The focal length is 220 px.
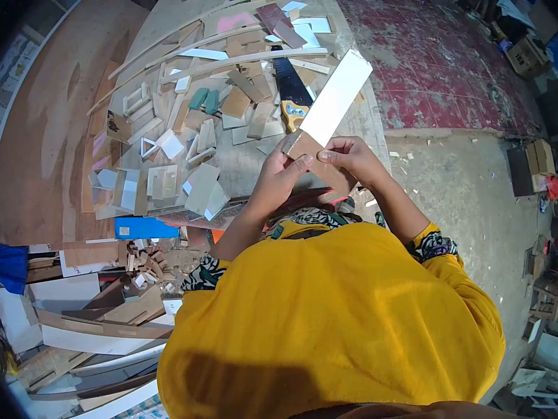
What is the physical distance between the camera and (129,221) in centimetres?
112.7

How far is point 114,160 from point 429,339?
1028 millimetres

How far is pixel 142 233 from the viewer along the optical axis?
1214 millimetres

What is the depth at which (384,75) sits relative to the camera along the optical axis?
45.50 inches

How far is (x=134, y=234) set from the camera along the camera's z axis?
117.1 centimetres

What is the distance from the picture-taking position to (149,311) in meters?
1.164

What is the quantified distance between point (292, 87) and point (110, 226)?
1.241m

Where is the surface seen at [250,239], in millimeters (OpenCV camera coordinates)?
(-47, 49, 346)

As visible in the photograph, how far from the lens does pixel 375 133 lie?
573mm

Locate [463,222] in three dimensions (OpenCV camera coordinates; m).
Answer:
(1.360, 0.082, 1.150)

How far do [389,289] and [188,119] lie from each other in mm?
721

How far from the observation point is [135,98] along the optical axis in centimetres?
65.3

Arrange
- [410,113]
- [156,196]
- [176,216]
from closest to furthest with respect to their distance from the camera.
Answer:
[156,196], [176,216], [410,113]

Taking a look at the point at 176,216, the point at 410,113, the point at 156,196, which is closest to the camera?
the point at 156,196

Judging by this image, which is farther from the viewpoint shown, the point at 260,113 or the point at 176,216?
the point at 176,216

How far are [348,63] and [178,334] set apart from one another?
447mm

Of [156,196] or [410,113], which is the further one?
[410,113]

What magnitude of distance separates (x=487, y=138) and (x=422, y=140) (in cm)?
74.3

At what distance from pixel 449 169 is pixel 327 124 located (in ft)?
4.769

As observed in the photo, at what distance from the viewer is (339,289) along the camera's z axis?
20.3 cm

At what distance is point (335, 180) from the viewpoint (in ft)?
1.239

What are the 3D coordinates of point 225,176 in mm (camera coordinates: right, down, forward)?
(-158, -96, 615)
